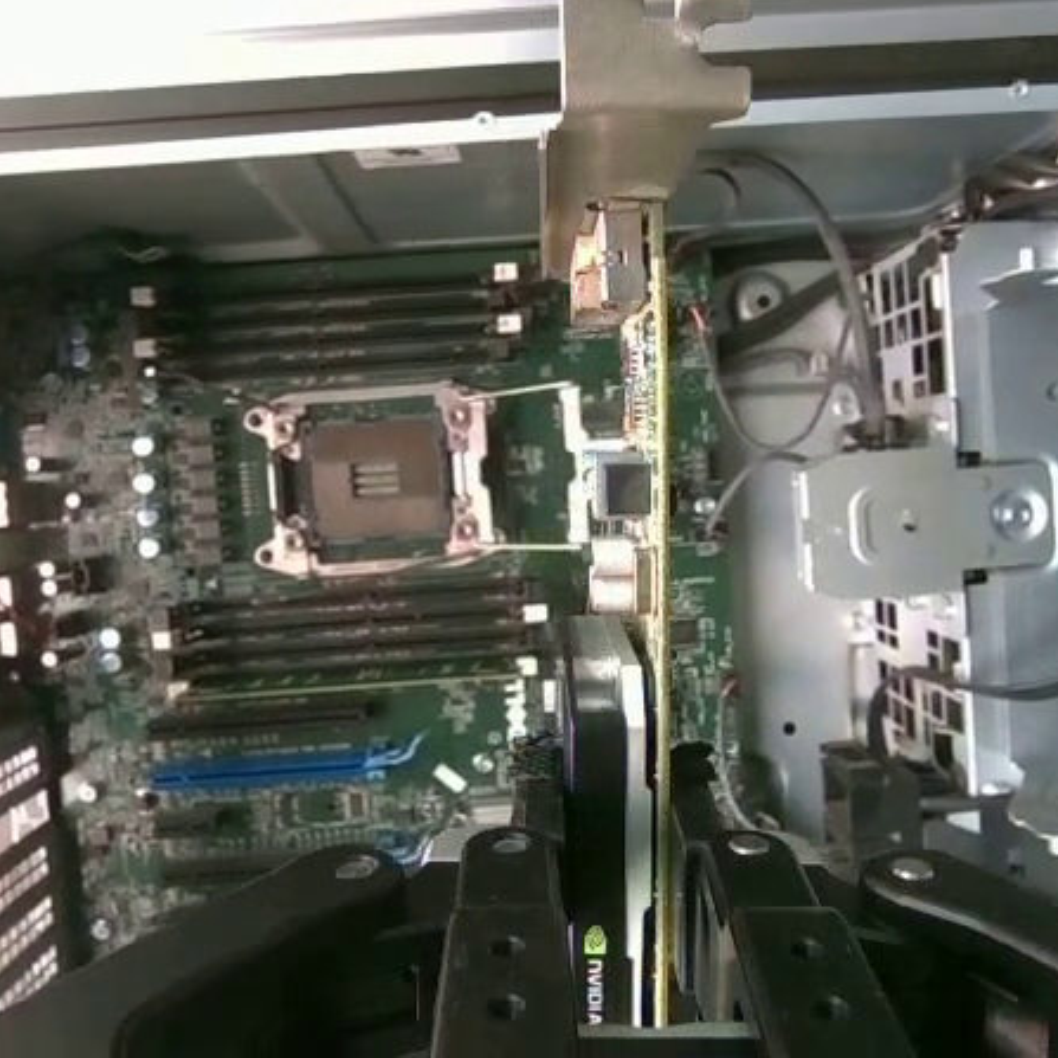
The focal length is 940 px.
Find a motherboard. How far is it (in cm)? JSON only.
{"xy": [339, 488], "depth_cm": 38.1}
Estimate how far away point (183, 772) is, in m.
0.38
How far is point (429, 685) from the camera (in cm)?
38.6
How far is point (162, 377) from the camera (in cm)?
37.9
